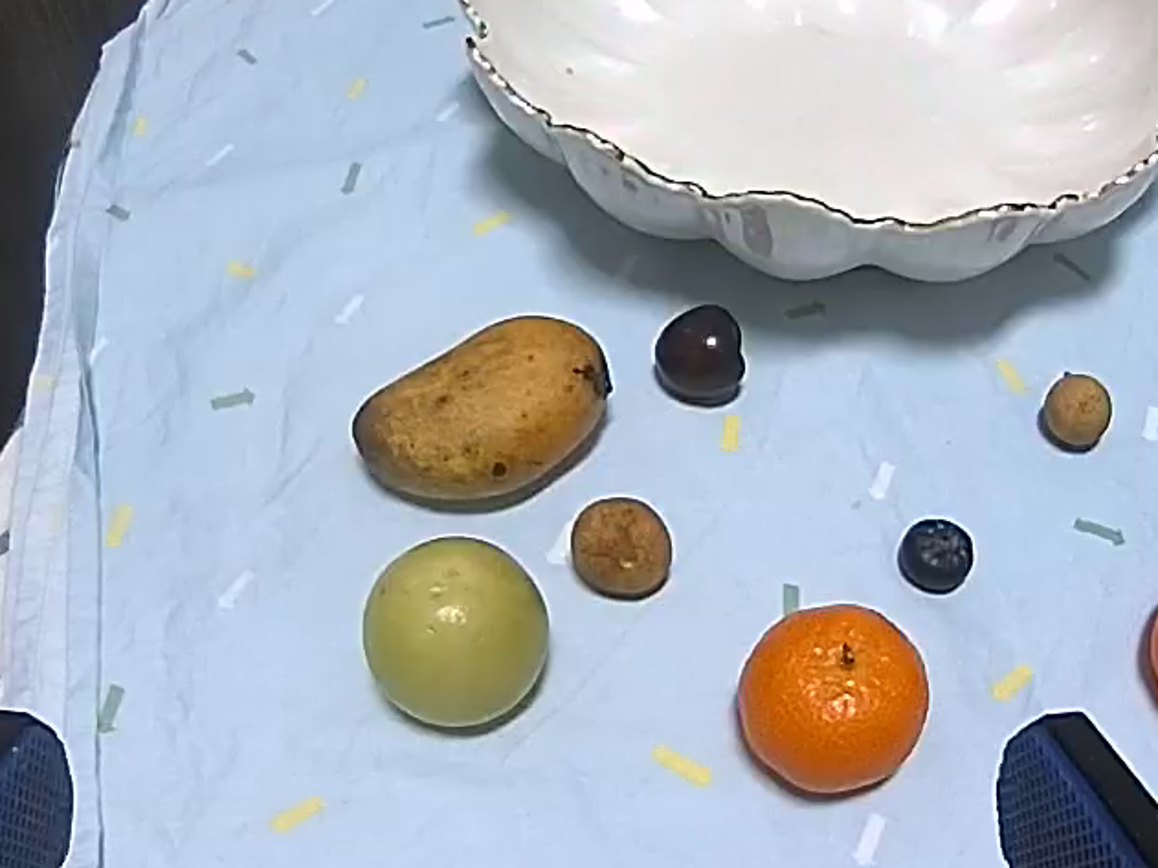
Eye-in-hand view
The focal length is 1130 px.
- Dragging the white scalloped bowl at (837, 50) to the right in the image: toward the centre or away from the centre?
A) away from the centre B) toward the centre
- A
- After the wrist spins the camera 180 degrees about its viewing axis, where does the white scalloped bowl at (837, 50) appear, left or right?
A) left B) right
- A
